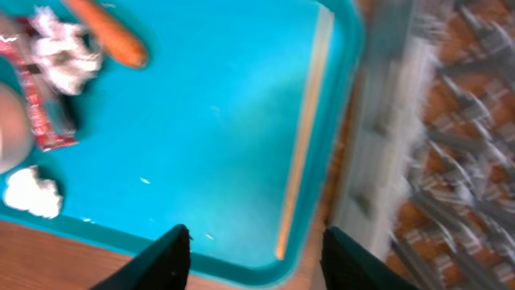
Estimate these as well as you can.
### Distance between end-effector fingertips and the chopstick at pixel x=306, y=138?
16.6 cm

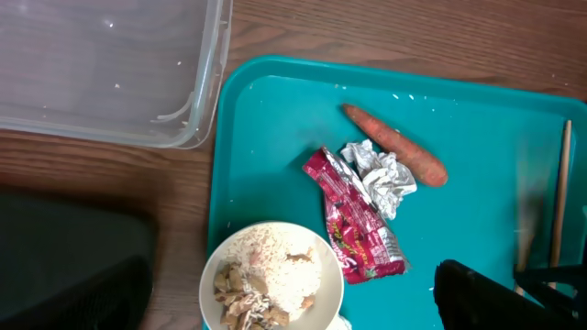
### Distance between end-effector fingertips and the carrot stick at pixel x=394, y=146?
21.1 cm

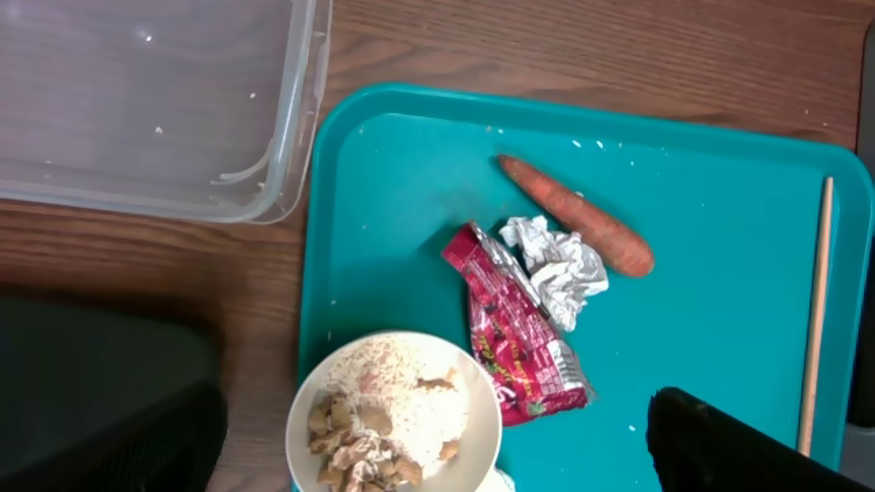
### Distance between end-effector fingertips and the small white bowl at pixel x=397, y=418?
18.8 cm

